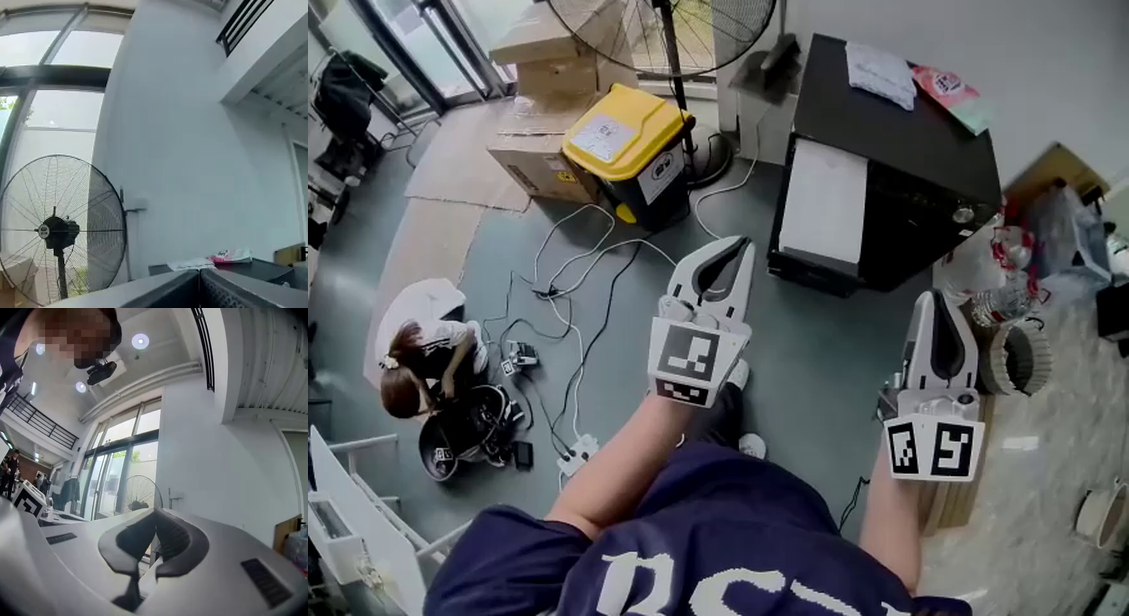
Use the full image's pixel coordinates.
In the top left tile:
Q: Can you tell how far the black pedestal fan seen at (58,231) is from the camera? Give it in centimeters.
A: Looks like 79 cm.
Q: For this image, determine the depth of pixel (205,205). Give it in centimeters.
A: That's 130 cm.
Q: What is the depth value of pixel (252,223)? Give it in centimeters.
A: About 132 cm from the camera.
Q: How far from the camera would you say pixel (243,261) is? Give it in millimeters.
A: About 639 mm.
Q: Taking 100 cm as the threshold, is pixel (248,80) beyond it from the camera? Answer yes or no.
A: yes
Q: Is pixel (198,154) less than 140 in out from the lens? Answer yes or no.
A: yes
